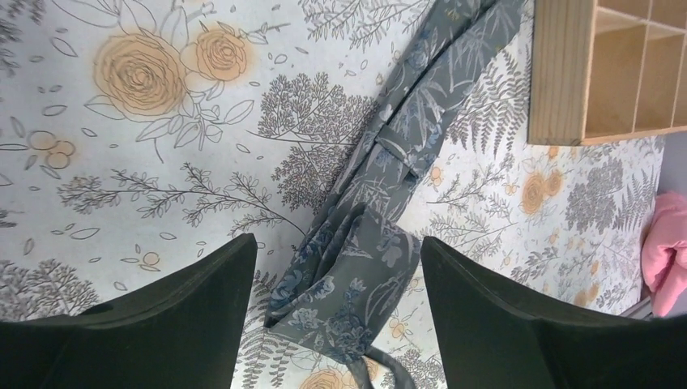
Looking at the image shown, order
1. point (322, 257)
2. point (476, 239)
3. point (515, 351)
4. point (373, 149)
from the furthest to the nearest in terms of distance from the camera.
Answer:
point (476, 239) > point (373, 149) > point (322, 257) > point (515, 351)

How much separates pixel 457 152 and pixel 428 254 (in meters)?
0.179

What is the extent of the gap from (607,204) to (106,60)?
1.885ft

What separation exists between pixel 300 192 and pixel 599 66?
14.79 inches

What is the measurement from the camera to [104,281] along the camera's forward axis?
173mm

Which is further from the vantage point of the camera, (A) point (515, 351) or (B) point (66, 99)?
(B) point (66, 99)

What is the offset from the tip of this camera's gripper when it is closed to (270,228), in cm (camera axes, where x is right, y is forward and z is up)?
(-4.4, 6.7, 0.0)

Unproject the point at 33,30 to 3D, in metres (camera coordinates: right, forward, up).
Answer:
(-0.131, 0.145, 0.071)

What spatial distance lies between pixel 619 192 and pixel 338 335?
19.87 inches

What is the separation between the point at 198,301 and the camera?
9.0 cm

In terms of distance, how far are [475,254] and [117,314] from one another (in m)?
0.316

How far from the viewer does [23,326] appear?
41mm

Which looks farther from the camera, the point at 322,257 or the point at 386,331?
the point at 386,331

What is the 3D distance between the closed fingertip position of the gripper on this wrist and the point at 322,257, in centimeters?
6.7

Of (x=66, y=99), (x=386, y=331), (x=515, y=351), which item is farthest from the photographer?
(x=386, y=331)

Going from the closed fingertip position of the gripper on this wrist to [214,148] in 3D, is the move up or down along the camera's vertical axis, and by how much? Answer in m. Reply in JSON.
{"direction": "up", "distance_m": 0.046}

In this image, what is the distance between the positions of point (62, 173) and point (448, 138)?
0.834 feet

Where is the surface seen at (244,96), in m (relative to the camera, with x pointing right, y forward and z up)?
(-0.057, 0.195, 0.057)

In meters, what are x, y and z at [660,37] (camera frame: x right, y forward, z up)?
(0.374, 0.410, 0.191)

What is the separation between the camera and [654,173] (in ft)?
1.826

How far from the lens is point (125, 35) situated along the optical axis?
16.2cm

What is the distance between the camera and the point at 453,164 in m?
0.296

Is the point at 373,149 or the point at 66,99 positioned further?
the point at 373,149

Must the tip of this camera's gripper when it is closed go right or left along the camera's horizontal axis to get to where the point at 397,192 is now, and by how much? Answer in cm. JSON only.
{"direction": "right", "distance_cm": 3.9}

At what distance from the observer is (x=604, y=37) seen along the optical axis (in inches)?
14.65

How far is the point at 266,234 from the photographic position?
0.709ft

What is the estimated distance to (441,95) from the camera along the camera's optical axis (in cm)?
25.9
